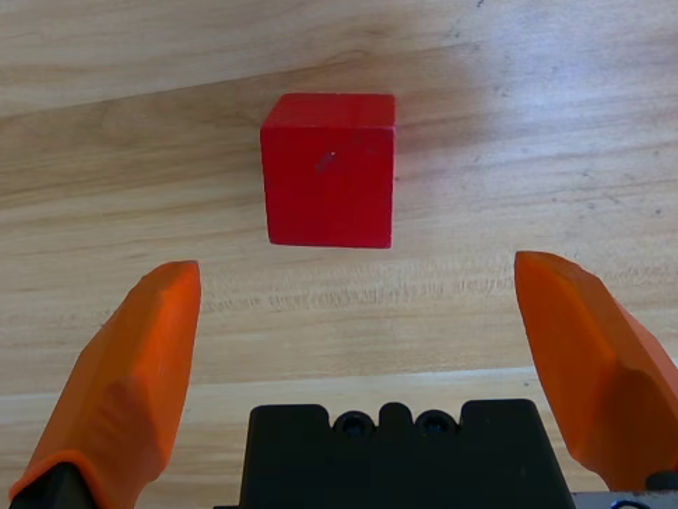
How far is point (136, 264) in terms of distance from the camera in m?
0.238

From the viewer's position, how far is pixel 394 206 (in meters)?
0.213

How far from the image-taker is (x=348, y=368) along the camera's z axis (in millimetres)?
255

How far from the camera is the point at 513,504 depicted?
64mm

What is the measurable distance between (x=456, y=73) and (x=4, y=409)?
0.284 meters

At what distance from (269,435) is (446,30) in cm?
15.2

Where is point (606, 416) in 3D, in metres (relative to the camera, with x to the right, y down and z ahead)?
(0.049, 0.029, 0.101)

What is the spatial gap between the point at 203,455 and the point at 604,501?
25.9cm

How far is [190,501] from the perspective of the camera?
314 millimetres

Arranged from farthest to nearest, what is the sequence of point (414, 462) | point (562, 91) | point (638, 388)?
1. point (562, 91)
2. point (638, 388)
3. point (414, 462)

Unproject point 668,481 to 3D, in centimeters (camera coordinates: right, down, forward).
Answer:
(4.6, 3.2, 7.8)

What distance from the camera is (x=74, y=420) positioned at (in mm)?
83

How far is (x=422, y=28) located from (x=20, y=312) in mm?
220

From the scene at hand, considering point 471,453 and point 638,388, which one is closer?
point 471,453

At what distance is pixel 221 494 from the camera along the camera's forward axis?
308mm

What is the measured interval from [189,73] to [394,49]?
73mm

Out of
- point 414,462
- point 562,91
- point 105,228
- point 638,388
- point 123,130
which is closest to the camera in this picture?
point 414,462

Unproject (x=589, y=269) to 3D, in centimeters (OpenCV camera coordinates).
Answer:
(9.9, 0.6, 21.9)

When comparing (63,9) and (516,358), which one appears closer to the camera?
(63,9)

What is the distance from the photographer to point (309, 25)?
0.184 metres

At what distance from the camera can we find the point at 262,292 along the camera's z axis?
23.9 centimetres

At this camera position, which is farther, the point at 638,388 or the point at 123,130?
the point at 123,130

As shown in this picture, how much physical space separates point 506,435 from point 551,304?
5.6 centimetres
